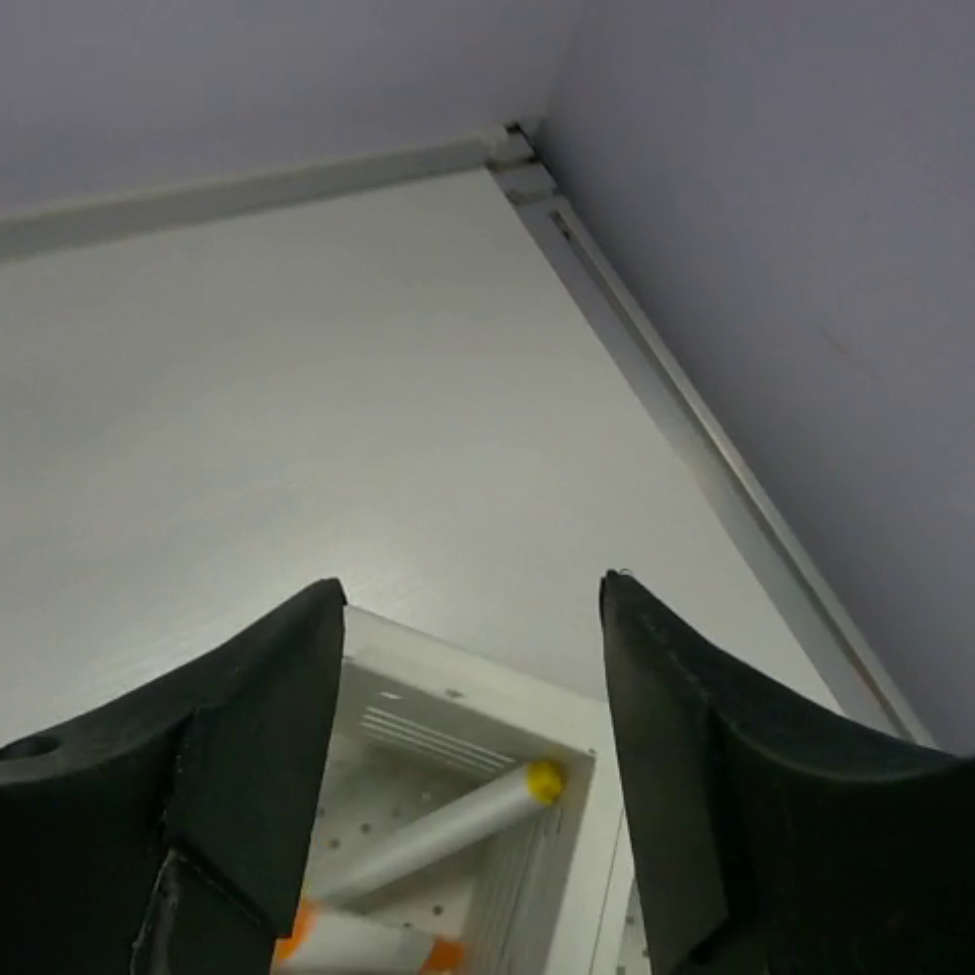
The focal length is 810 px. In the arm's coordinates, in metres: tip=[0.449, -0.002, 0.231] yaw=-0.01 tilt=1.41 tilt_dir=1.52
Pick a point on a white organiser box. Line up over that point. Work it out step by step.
White organiser box: at (439, 720)
Going straight down, the gripper lands at: (405, 722)
Error right in the image ≈ 0.010 m
Error up in the image ≈ 0.000 m
Image right, in the arm's axes = (cos(yaw), sin(yaw)) = (cos(-0.01), sin(-0.01)) = (1.000, -0.010)
Image up, in the arm's axes = (-sin(yaw), cos(yaw)) = (0.010, 1.000)
Move = error right · image right + error up · image up = 0.010 · (1.000, -0.010) + 0.000 · (0.010, 1.000) = (0.010, 0.000) m
New position = tip + move = (0.449, -0.002) + (0.010, 0.000) = (0.459, -0.002) m
Distance to move = √(0.010² + 0.000²) = 0.010 m
Lined up before the move (within 0.02 m)? 0.010 < 0.02, so yes
